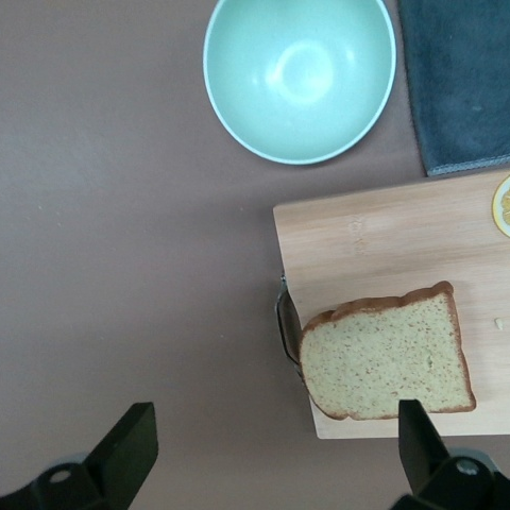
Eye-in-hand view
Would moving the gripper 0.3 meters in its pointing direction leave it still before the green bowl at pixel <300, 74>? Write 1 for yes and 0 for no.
0
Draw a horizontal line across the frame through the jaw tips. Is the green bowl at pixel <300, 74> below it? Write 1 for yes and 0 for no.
0.
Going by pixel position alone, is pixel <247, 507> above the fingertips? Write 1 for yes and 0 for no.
0.
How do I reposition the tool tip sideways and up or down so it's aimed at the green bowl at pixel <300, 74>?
Jog 0.008 meters right and 0.182 meters up.
